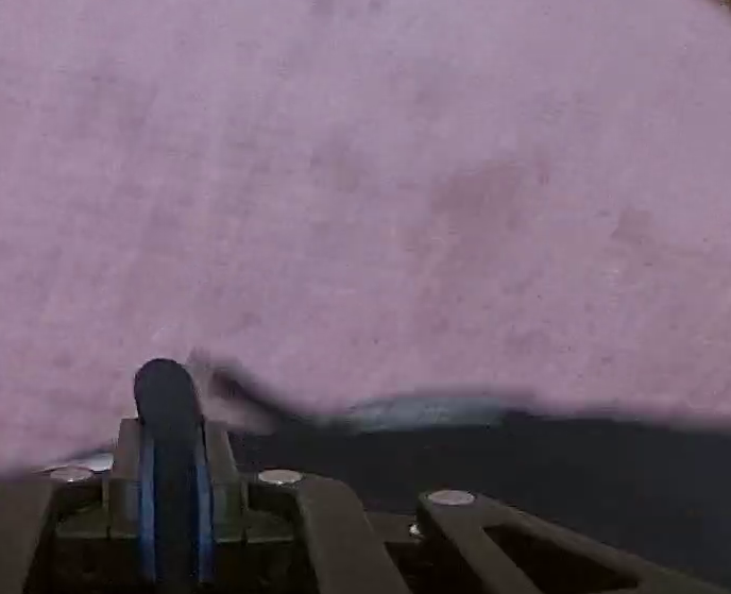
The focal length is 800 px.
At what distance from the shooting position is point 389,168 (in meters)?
0.290

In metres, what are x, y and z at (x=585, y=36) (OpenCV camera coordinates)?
(0.138, -0.150, 0.449)

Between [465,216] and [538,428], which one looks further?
[465,216]

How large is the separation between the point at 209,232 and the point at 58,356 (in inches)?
2.60

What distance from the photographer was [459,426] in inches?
8.40

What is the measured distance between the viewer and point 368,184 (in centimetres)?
27.9

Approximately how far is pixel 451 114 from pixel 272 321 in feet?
0.496

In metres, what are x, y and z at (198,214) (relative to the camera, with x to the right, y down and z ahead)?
(-0.051, -0.025, 0.241)

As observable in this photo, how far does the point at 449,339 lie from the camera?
245 millimetres

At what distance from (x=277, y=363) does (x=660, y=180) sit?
0.234 meters

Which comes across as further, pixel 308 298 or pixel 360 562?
pixel 308 298

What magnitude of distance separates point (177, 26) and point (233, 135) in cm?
7.1

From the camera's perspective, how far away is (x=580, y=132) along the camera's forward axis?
36.4 centimetres

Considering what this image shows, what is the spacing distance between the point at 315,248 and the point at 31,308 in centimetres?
9.1

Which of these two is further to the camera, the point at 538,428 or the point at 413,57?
the point at 413,57

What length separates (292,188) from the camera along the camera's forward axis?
0.264m

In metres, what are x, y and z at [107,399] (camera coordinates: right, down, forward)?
(-0.063, 0.026, 0.188)

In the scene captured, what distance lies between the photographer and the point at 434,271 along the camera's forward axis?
262 mm

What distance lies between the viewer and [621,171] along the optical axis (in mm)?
354

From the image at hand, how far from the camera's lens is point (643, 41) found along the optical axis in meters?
0.482

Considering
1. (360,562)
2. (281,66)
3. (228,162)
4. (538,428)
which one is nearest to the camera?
(360,562)

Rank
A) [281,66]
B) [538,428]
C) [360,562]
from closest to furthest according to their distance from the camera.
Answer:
[360,562] < [538,428] < [281,66]

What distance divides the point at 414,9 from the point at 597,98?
0.105 m
